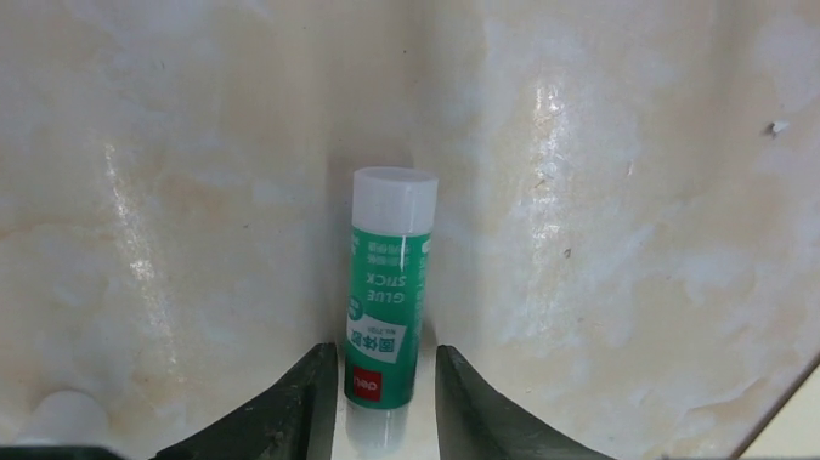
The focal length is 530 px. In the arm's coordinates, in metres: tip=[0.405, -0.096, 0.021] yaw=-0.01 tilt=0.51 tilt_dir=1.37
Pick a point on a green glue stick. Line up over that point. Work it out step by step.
Green glue stick: at (396, 191)
Going straight down, the gripper lands at: (381, 359)
Gap right in the picture ≈ 0.002 m
Gap up in the picture ≈ 0.050 m
Picture right, in the arm's axes = (cos(yaw), sin(yaw)) = (cos(-0.01), sin(-0.01)) = (1.000, -0.010)
Picture up, in the arm's axes = (-sin(yaw), cos(yaw)) = (0.010, 1.000)
Move = gap right × picture right + gap up × picture up = 0.002 × (1.000, -0.010) + 0.050 × (0.010, 1.000) = (0.003, 0.050) m
Target = tip + move = (0.405, -0.096) + (0.003, 0.050) = (0.408, -0.046) m
Length of the move = √(0.003² + 0.050²) = 0.050 m
Lined up to begin with (within 0.02 m)? 0.050 ≥ 0.02, so no
